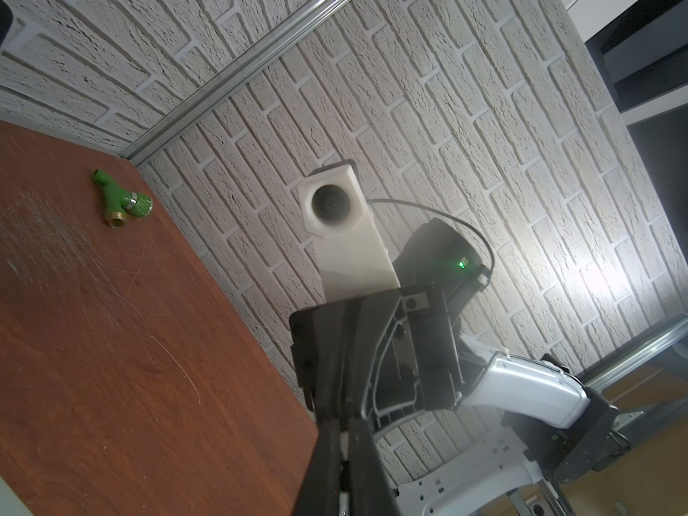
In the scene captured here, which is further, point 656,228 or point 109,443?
point 656,228

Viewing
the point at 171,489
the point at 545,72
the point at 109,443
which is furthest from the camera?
the point at 545,72

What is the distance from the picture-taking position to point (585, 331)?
667 mm

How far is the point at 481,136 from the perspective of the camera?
633 millimetres

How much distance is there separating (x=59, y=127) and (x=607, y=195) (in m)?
1.076

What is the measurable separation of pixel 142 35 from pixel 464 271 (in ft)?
1.896

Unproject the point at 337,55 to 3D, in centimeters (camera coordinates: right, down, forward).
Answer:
(-1.4, -40.5, 63.1)

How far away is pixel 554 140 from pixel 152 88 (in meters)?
0.820

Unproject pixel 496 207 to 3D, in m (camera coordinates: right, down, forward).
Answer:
(0.340, -0.105, 0.645)

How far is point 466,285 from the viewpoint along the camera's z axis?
0.752ft

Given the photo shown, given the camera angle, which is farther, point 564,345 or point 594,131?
point 564,345

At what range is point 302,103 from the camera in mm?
643

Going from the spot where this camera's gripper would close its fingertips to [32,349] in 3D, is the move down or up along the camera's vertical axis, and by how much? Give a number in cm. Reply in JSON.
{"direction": "down", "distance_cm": 2.6}

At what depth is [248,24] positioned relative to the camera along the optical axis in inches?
22.25

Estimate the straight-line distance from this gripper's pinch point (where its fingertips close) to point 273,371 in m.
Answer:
0.587

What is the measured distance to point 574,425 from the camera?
0.355 m

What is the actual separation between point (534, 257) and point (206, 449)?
2.324 feet

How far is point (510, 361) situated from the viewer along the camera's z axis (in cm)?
32.7

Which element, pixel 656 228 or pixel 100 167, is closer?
pixel 100 167

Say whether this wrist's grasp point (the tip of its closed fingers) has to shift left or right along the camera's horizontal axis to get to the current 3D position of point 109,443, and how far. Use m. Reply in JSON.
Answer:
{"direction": "left", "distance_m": 0.224}

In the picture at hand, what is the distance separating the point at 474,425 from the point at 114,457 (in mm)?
737

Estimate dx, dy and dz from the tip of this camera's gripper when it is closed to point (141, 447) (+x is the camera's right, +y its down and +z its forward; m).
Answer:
(-0.211, 0.131, 0.203)

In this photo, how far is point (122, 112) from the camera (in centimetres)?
55.8

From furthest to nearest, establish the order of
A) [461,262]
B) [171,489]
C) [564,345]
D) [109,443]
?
[564,345] → [171,489] → [109,443] → [461,262]

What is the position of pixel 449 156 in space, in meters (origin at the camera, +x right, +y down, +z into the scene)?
(0.230, -0.206, 0.639)

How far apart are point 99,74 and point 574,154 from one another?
2.969 ft

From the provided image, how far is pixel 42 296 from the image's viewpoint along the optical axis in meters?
0.301
